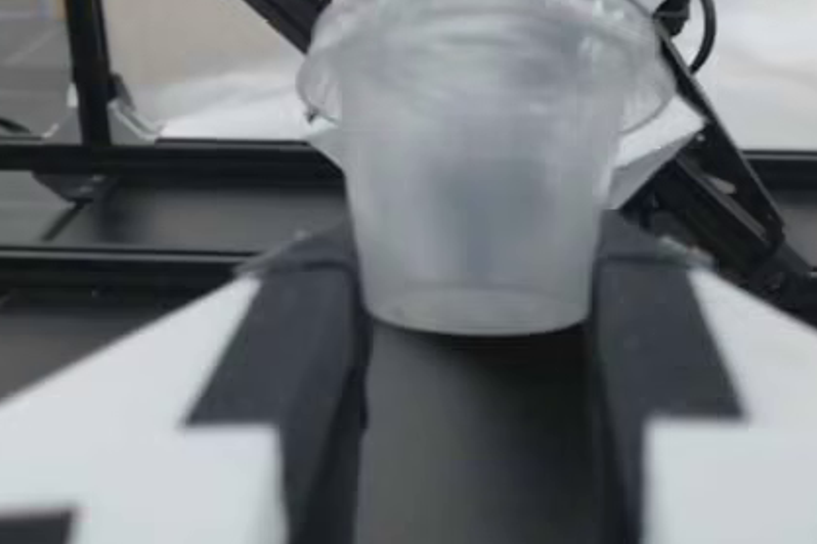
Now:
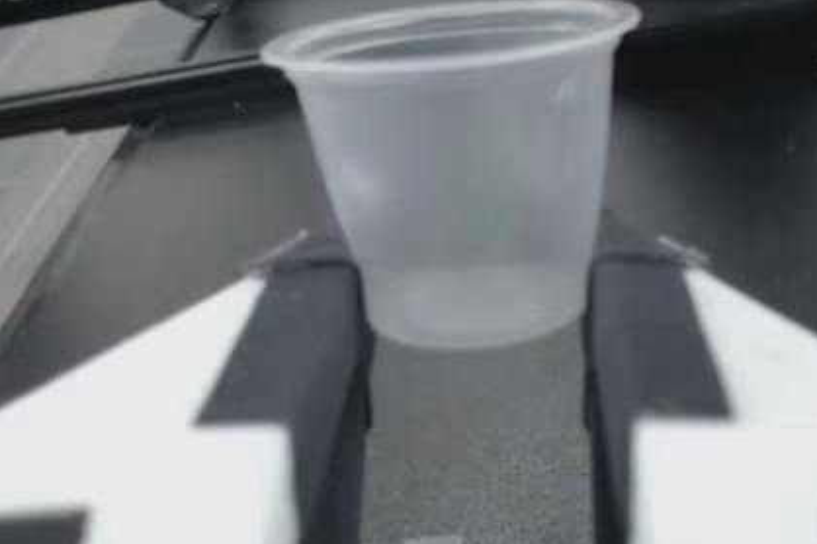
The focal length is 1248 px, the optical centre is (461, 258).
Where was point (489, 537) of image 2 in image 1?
out of view
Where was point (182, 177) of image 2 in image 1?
[27, 358]
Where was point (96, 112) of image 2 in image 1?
out of view
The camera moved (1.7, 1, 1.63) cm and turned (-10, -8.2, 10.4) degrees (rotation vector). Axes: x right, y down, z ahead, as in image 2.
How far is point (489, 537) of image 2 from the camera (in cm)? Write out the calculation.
In image 1: out of view, so can't triangulate
Depth ~ 36.8 cm
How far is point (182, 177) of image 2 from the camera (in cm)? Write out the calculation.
In image 1: (27, 358)
Lens distortion: small
With the camera's turn undone = (27, 358) rotated by (10, 8.2, -10.4) degrees = (224, 199)
Disparity in x = 224 - 182 = 42 px
Pixels from centre = 224 - 461 = -237 px
Depth = (focal length * move right - pixels from centre * move ahead) / disparity = (1248 * 1.7 - (-237) * 1.63) / 42 = (2121.6 - (-386.31)) / 42 = 2507.91 / 42 = 59.7 cm
